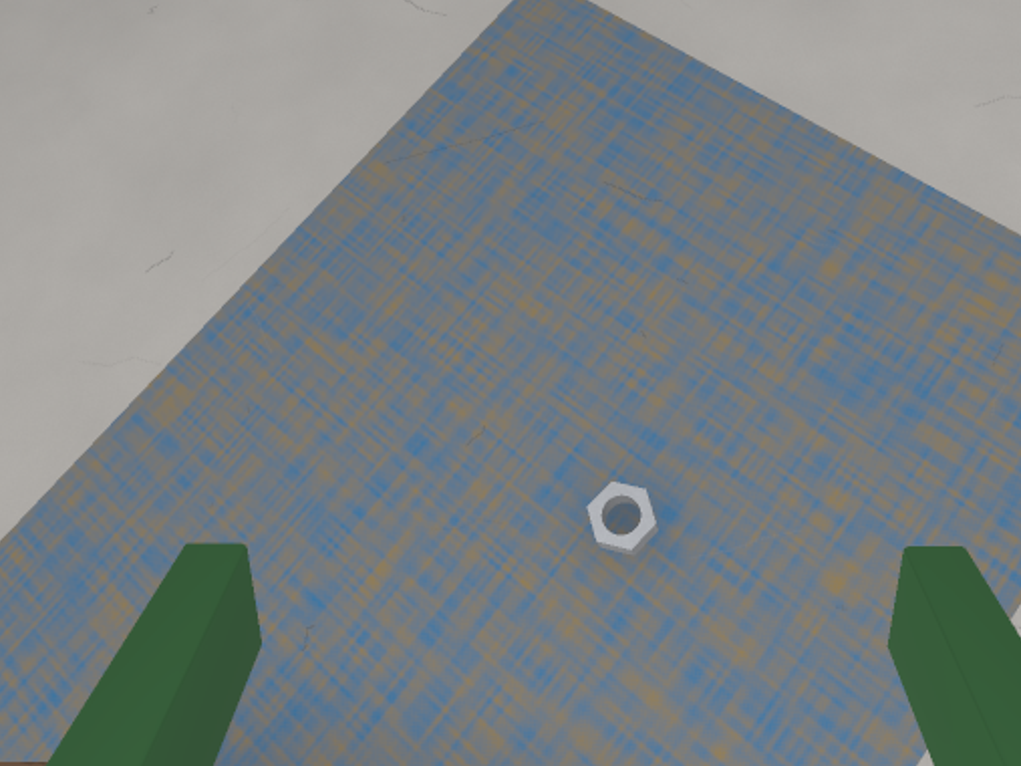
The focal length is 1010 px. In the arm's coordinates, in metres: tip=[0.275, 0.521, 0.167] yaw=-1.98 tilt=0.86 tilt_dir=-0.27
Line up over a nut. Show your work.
Nut: at (611, 500)
Spot straight below the gripper: (671, 684)
Gap right in the picture: about -0.014 m
Gap up in the picture: about 0.045 m
Picture right, in the arm's axes = (cos(yaw), sin(yaw)) = (cos(-1.98), sin(-1.98)) = (-0.398, -0.917)
Picture up, in the arm's axes = (-sin(yaw), cos(yaw)) = (0.917, -0.398)
Move = gap right * picture right + gap up * picture up = -0.014 * (-0.398, -0.917) + 0.045 * (0.917, -0.398) = (0.047, -0.005) m
Target = tip + move = (0.275, 0.521) + (0.047, -0.005) = (0.322, 0.516) m
Distance to move = sqrt(0.047^2 + (-0.005)^2) = 0.047 m
Lined up before the move (within 0.02 m)? 0.047 >= 0.02, so no
